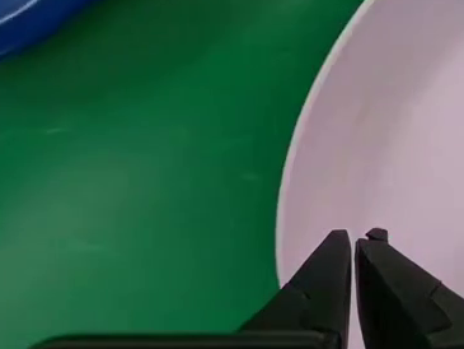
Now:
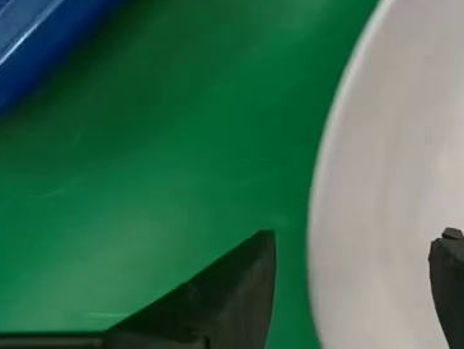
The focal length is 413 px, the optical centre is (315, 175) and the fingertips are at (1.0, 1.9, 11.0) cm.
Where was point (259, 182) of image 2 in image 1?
[240, 144]
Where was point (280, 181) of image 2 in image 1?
[258, 144]
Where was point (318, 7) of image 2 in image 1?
out of view
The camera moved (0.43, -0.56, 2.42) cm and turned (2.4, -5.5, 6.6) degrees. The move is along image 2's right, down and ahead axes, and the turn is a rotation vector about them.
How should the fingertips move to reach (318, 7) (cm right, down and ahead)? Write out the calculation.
In image 1: out of view, so can't triangulate
Depth ≈ 14.0 cm
Right of the camera = (x - centre x) × depth / focal length = (318 - 315) × 14.0 / 413 = 0.1 cm
Down from the camera = (y - centre y) × depth / focal length = (7 - 175) × 14.0 / 413 = -5.7 cm
Offset = (right, down, depth) - fingertips = (0.1, -5.7, 14.0) - (1.0, 1.9, 11.0) = (-0.9, -7.6, 3.0) cm
Between the fingers? no
